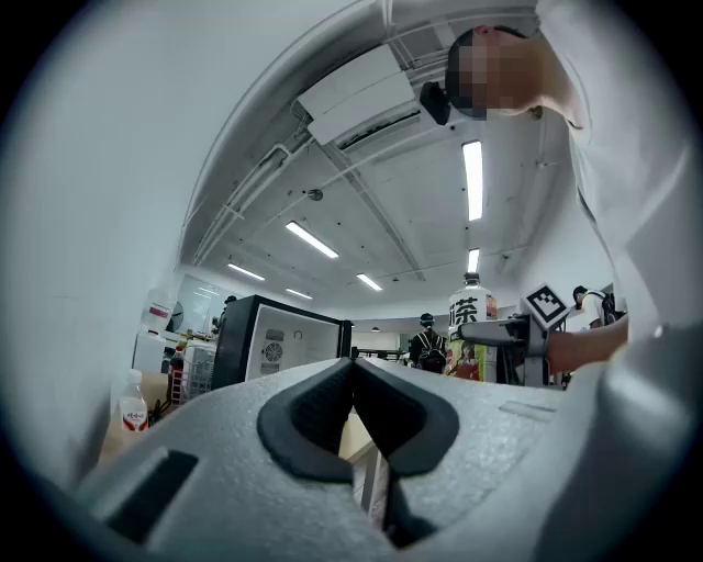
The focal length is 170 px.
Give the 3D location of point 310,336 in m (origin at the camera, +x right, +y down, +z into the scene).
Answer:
(-0.211, 0.296, 0.803)

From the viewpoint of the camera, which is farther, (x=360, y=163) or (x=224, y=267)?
(x=224, y=267)

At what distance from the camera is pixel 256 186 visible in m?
1.837

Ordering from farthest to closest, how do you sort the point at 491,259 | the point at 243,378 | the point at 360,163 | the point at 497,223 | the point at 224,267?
the point at 224,267 > the point at 491,259 > the point at 497,223 > the point at 360,163 > the point at 243,378

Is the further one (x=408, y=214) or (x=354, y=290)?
(x=354, y=290)

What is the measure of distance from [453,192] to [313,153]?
7.778ft

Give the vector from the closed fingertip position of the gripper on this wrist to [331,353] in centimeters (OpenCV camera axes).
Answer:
(-10.1, 28.5, 58.8)

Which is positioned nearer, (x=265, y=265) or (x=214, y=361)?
(x=214, y=361)

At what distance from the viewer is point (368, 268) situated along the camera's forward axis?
5.112 meters

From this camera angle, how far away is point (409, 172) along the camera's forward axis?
7.387 feet

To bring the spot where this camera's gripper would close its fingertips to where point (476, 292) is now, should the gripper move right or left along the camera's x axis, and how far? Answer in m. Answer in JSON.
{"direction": "right", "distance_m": 0.196}

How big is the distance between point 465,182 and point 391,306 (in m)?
4.531

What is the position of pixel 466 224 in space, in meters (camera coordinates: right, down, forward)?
(2.389, -1.127, 2.986)

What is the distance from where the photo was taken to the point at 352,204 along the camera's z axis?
3.034 metres

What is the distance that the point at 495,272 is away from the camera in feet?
13.923

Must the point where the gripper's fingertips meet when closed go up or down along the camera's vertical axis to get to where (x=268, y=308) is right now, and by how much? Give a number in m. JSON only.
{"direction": "down", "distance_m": 0.045}

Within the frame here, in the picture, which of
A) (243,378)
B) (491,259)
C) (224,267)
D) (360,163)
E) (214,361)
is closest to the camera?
(243,378)

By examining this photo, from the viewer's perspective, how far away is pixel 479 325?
198mm

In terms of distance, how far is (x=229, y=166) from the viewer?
2019 mm

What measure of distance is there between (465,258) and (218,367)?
16.663 ft

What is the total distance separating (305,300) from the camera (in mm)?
6840

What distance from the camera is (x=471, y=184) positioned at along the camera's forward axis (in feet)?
5.266

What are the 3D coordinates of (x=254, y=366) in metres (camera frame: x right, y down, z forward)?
(-0.400, 0.362, 0.577)

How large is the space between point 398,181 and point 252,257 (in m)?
4.835

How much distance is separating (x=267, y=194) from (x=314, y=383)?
3675mm

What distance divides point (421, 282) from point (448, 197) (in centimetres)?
352.4

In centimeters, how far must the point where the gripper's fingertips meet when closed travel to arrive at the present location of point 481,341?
19.0
